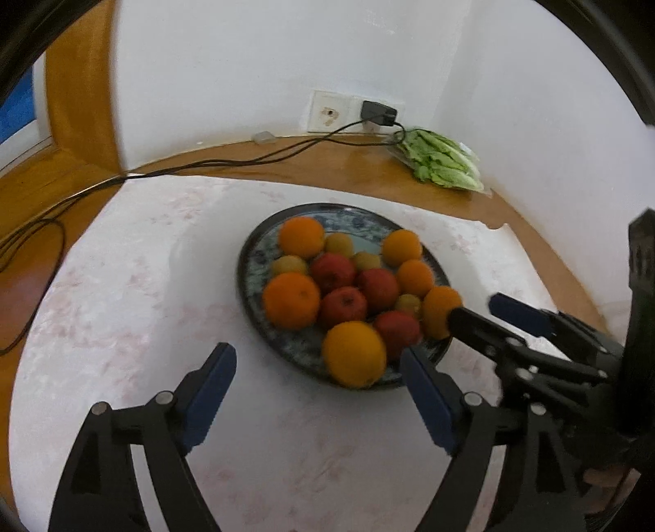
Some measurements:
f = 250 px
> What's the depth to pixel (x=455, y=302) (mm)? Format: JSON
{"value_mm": 155}
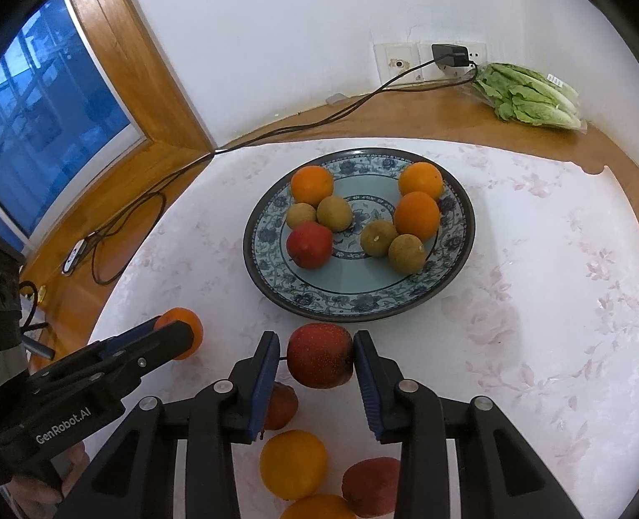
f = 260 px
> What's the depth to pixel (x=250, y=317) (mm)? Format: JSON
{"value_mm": 176}
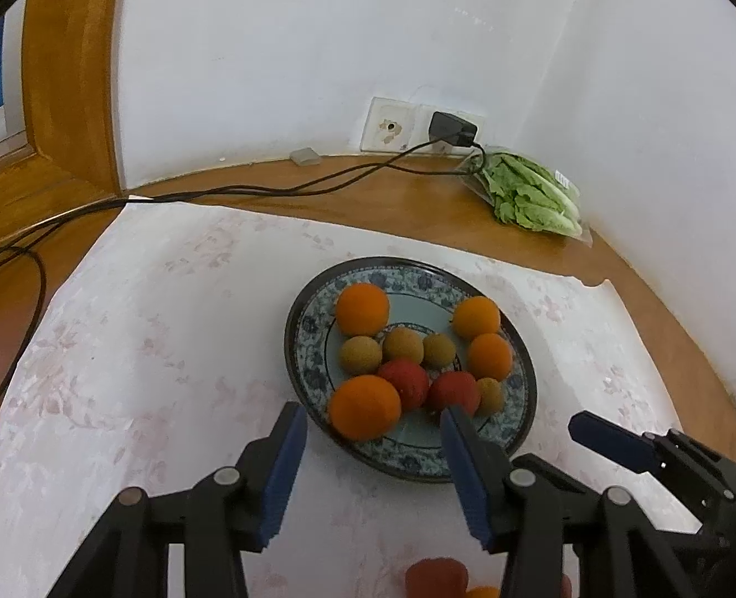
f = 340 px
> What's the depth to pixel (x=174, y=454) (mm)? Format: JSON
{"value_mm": 143}
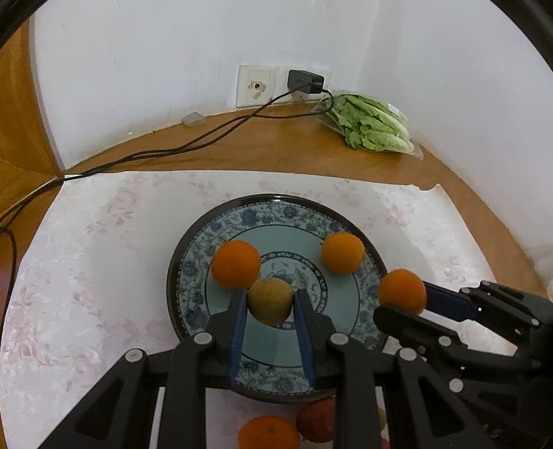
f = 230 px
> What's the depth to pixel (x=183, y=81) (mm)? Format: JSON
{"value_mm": 298}
